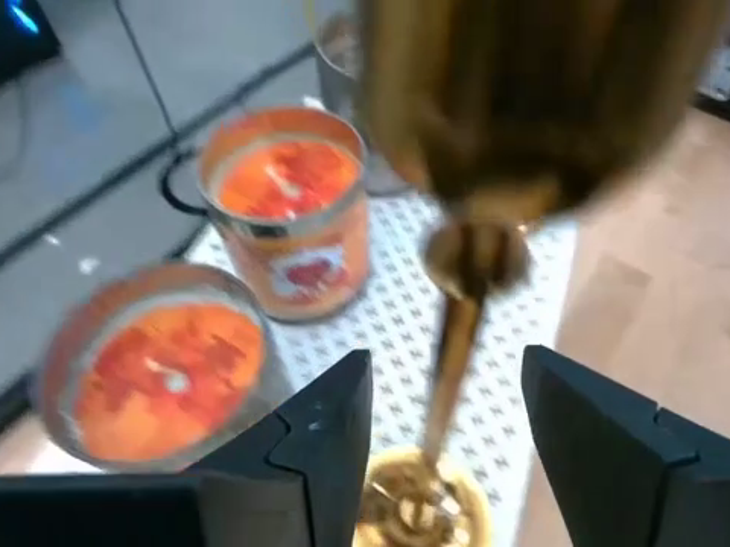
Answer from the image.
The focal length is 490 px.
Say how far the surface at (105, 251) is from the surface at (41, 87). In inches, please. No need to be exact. 38 in.
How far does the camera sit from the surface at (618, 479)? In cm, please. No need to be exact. 7 cm.
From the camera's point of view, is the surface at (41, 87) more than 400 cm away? No.
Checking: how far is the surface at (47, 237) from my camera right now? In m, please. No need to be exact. 1.62 m.
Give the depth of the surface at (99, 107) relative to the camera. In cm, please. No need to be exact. 197 cm.
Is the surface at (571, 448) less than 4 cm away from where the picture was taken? No.
